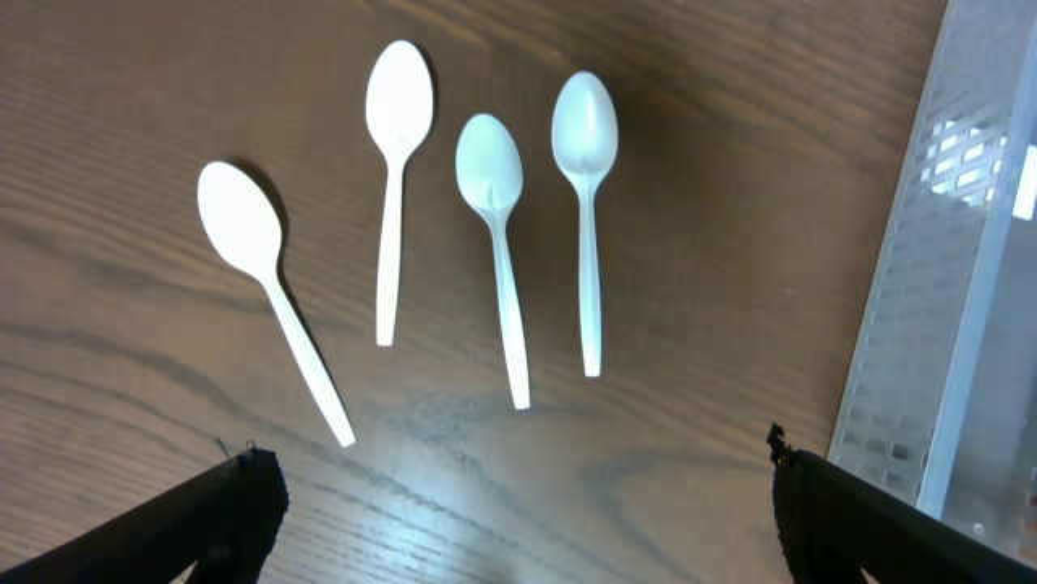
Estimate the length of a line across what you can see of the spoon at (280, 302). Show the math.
True size ≈ 17.0 cm
Edges: (211, 163), (351, 443)
Size in the image = √((351 − 211)² + (443 − 163)²) = 313 px
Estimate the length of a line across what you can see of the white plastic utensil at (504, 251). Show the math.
True size ≈ 14.4 cm
Edges: (478, 116), (527, 365)
Size in the image = √((527 − 478)² + (365 − 116)²) = 254 px
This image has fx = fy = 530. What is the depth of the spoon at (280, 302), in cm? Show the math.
Depth = focal length × true size ÷ size in the image = 530 × 17.0 ÷ 313 = 28.8 cm
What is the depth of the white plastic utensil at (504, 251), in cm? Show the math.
Depth = focal length × true size ÷ size in the image = 530 × 14.4 ÷ 254 = 30.0 cm
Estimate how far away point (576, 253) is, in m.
0.298
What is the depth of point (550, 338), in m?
0.294
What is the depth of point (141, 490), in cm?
28.1
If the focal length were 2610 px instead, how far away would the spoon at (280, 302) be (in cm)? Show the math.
Depth = focal length × true size ÷ size in the image = 2610 × 17.0 ÷ 313 = 141.8 cm
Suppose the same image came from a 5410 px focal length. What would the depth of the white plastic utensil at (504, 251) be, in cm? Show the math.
Depth = focal length × true size ÷ size in the image = 5410 × 14.4 ÷ 254 = 306.7 cm
